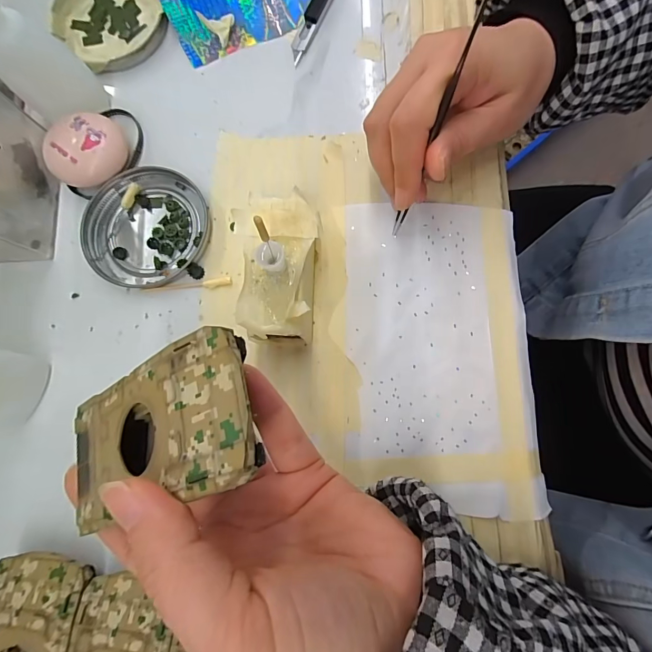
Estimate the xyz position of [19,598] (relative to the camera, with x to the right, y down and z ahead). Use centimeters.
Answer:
(-15.3, 13.8, 21.4)

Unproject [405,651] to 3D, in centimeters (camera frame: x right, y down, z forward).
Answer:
(2.2, 8.9, 10.3)

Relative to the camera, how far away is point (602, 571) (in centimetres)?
20.5

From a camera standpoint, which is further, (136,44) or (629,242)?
(136,44)

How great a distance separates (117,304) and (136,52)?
18.2 cm

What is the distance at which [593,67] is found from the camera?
0.646 ft

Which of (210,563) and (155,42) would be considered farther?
(155,42)

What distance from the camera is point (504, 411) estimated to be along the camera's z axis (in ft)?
0.700

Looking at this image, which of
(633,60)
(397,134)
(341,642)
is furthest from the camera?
(633,60)

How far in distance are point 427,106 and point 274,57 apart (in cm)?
15.7

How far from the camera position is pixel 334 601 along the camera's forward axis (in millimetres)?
114

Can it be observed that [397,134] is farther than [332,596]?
Yes

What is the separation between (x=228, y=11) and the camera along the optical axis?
0.271 meters

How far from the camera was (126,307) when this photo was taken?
0.255 metres

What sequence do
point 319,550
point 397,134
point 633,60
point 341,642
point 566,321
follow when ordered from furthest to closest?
1. point 566,321
2. point 633,60
3. point 397,134
4. point 319,550
5. point 341,642

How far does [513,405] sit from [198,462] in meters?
0.177

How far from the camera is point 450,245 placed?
0.231m

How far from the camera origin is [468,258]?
0.228 metres

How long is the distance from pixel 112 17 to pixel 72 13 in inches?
1.09

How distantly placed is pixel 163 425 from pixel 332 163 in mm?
195

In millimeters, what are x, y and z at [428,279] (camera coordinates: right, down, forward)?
(65, -29, 231)

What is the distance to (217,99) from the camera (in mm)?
270

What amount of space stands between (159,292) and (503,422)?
0.225m
